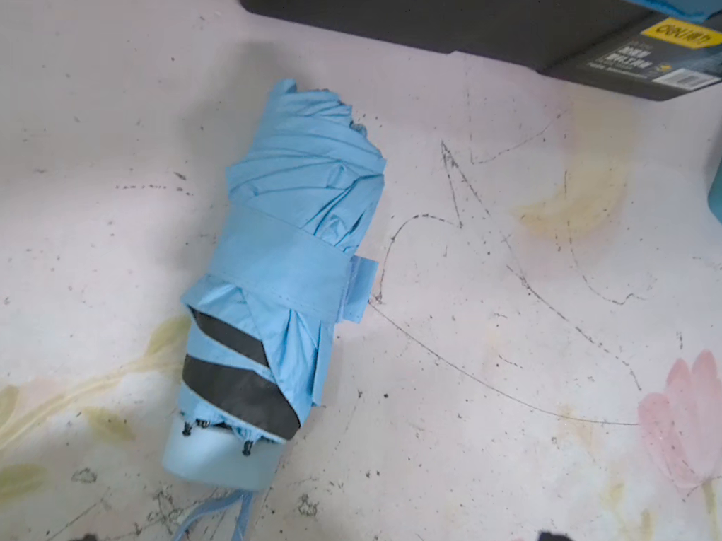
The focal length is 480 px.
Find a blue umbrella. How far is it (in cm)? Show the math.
Location: (286, 280)
Opposite edges: (192, 325), (326, 373)
Span in pixels = √((326 − 192)² + (373 − 325)²) = 142 px
Real span ≈ 6.1 cm
Depth = focal length × real span ÷ span in pixels = 480 × 6.1 ÷ 142 = 20.6 cm
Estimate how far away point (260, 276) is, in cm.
19.6
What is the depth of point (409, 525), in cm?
28.0
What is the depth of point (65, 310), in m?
0.21
